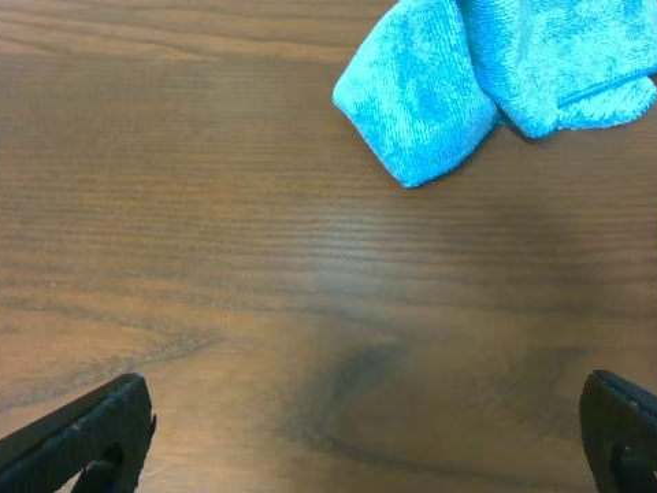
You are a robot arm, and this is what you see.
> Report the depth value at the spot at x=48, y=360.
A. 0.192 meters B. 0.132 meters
A
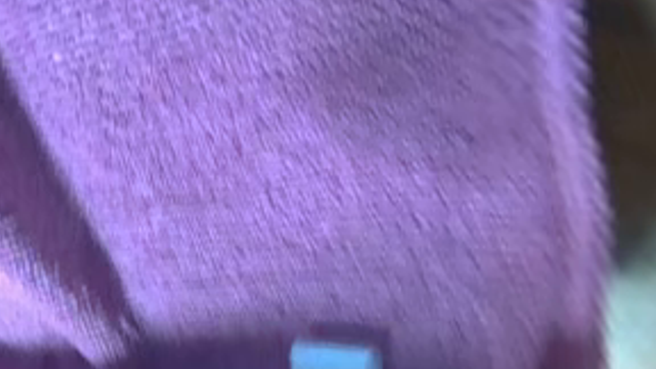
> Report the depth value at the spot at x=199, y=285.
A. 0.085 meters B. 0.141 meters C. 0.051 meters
B
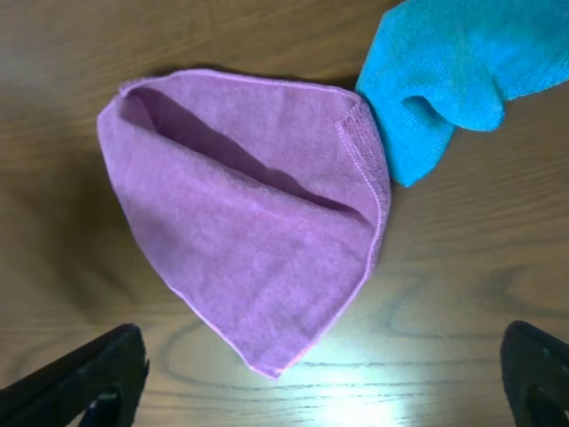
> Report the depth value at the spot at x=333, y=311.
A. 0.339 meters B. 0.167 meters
A
